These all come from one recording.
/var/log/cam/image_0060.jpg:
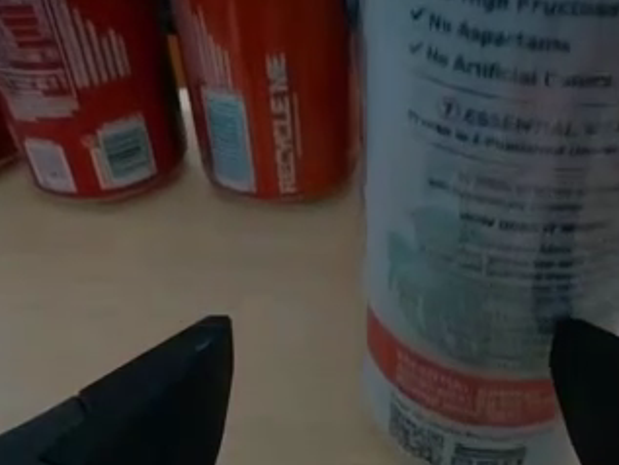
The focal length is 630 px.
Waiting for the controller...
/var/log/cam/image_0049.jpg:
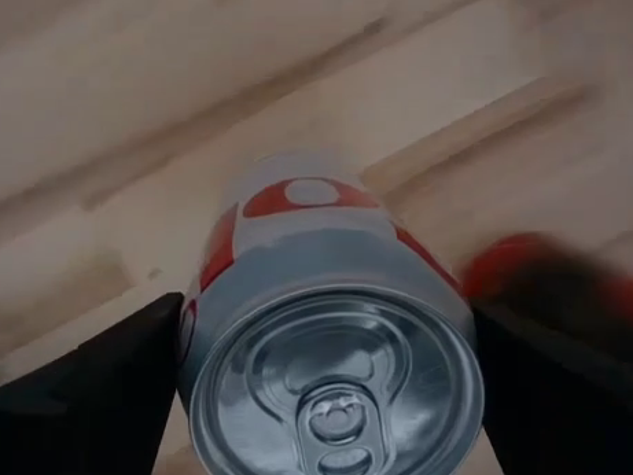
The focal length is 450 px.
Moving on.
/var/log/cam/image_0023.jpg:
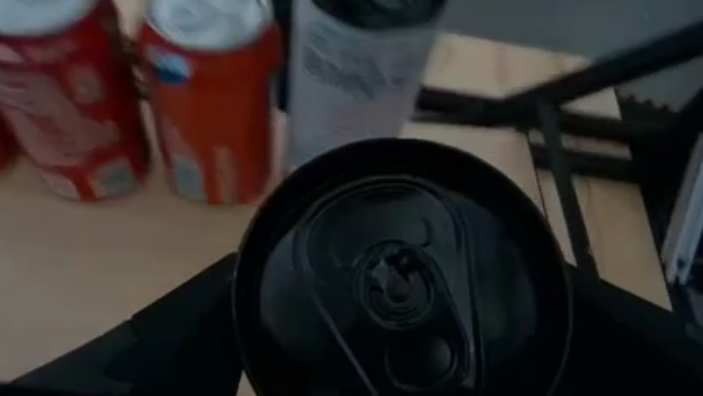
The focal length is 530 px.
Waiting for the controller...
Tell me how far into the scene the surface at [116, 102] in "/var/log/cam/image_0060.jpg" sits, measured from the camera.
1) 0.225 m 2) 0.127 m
1

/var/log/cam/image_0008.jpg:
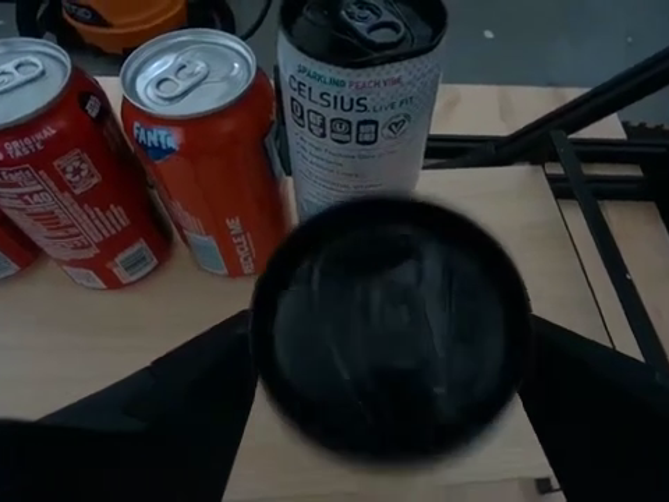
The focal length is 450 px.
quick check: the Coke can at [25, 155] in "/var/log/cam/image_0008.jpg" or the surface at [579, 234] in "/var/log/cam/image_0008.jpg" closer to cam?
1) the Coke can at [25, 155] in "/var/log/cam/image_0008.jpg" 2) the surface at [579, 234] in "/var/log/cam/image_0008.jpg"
1

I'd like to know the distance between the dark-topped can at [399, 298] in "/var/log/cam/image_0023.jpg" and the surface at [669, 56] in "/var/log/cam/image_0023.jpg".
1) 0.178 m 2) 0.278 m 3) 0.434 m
3

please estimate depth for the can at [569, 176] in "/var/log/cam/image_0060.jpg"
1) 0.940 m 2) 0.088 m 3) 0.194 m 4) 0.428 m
2

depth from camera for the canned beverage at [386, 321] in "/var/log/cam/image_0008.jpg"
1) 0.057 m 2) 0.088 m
2

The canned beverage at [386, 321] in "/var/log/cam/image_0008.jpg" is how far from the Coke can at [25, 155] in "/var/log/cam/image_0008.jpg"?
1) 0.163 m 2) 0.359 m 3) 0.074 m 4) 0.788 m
1

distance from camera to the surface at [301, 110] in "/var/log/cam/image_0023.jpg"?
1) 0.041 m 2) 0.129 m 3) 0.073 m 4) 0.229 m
4

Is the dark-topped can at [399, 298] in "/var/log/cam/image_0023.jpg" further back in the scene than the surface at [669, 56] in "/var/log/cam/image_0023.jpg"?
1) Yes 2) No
2

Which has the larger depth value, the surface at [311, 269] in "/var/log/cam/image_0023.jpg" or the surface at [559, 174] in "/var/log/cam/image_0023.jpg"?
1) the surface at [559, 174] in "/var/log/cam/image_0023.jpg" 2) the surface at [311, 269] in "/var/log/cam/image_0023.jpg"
1

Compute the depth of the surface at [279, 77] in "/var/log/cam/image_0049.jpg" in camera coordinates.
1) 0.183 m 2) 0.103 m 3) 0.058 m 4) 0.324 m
1

